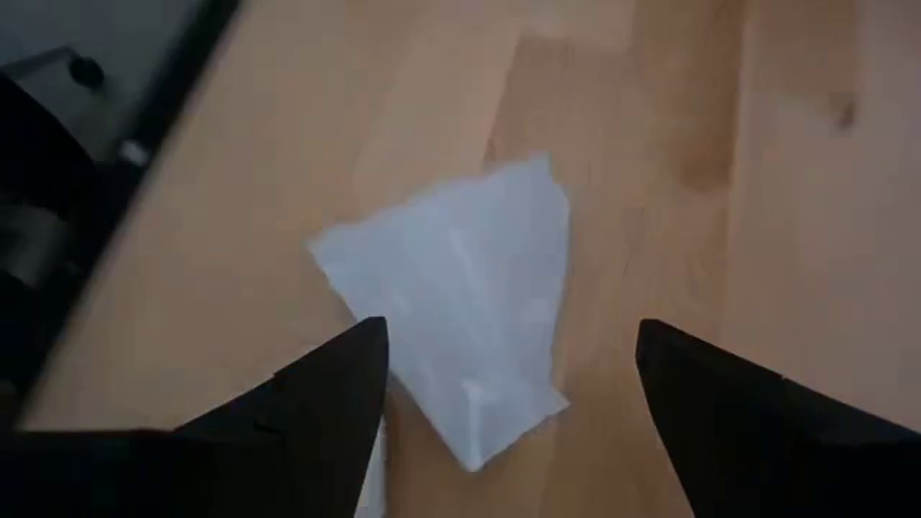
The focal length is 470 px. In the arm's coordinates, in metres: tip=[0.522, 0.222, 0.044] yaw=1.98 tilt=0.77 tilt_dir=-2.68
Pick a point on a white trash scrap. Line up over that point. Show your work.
White trash scrap: at (461, 301)
Going straight down, the gripper lands at: (504, 368)
Gap right in the picture ≈ -0.014 m
Gap up in the picture ≈ 0.021 m
Picture right, in the arm's axes = (cos(yaw), sin(yaw)) = (cos(1.98), sin(1.98)) = (-0.398, 0.917)
Picture up, in the arm's axes = (-sin(yaw), cos(yaw)) = (-0.917, -0.398)
Move = gap right · picture right + gap up · picture up = -0.014 · (-0.398, 0.917) + 0.021 · (-0.917, -0.398) = (-0.014, -0.021) m
New position = tip + move = (0.522, 0.222) + (-0.014, -0.021) = (0.508, 0.201) m
Length of the move = √((-0.014)² + (-0.021)²) = 0.025 m
Lined up already (within 0.02 m)? 0.025 ≥ 0.02, so no
